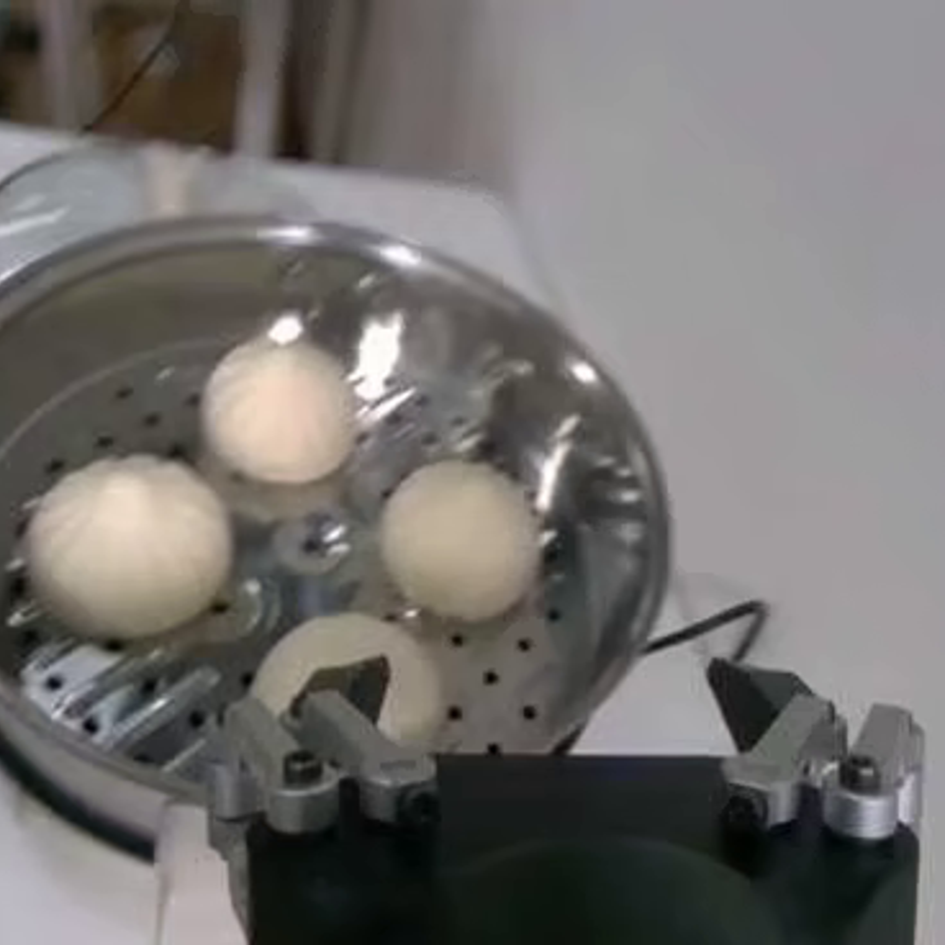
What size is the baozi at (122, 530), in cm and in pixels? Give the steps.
Physical span ≈ 7.3 cm
Edges: (102, 459), (152, 635)
Span in pixels = √((152 − 102)² + (635 − 459)²) = 183 px
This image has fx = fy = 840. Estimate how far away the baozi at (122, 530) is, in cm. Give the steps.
Distance from the camera = focal length × physical span ÷ span in pixels = 840 × 7.3 ÷ 183 = 33.5 cm
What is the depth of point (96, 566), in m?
0.319
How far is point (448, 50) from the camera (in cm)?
114.5
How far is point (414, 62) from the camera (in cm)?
130.0
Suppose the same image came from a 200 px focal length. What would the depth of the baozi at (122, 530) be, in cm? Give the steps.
Distance from the camera = focal length × physical span ÷ span in pixels = 200 × 7.3 ÷ 183 = 8.0 cm
